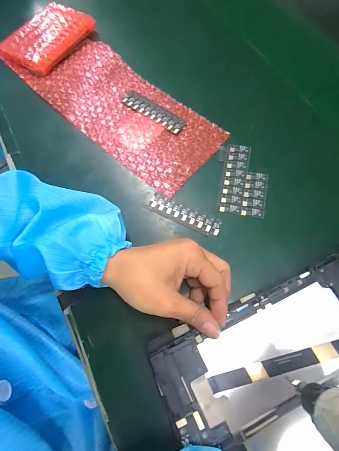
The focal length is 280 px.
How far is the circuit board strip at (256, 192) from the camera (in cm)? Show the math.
Endpoints: (258, 172), (251, 216)
Real span ≈ 5.2 cm
Span in pixels = √((258 - 251)² + (216 - 172)²) = 45 px
Distance from the camera = focal length × real span / span in pixels = 280 × 5.2 / 45 = 32.4 cm
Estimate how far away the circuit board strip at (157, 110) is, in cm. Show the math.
Endpoints: (124, 95), (183, 128)
Real span ≈ 9.2 cm
Span in pixels = √((183 - 124)² + (128 - 95)²) = 68 px
Distance from the camera = focal length × real span / span in pixels = 280 × 9.2 / 68 = 37.9 cm
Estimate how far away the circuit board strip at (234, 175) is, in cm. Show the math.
Endpoints: (238, 145), (229, 212)
Real span ≈ 8.1 cm
Span in pixels = √((238 - 229)² + (212 - 145)²) = 68 px
Distance from the camera = focal length × real span / span in pixels = 280 × 8.1 / 68 = 33.4 cm
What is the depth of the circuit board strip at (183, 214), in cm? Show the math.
Endpoints: (149, 200), (220, 231)
Real span ≈ 9.0 cm
Span in pixels = √((220 - 149)² + (231 - 200)²) = 77 px
Distance from the camera = focal length × real span / span in pixels = 280 × 9.0 / 77 = 32.7 cm
